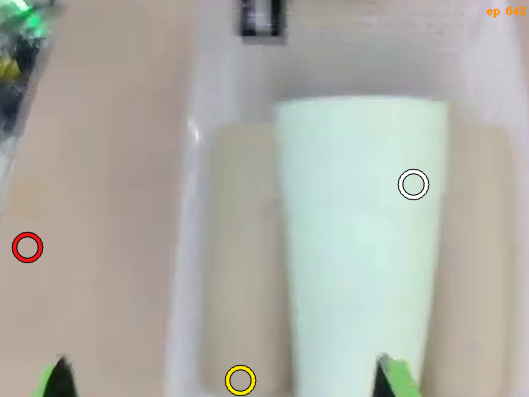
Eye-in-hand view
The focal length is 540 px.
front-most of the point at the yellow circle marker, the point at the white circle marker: The point at the white circle marker
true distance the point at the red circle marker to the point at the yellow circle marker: 234 millimetres
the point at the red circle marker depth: 422 millimetres
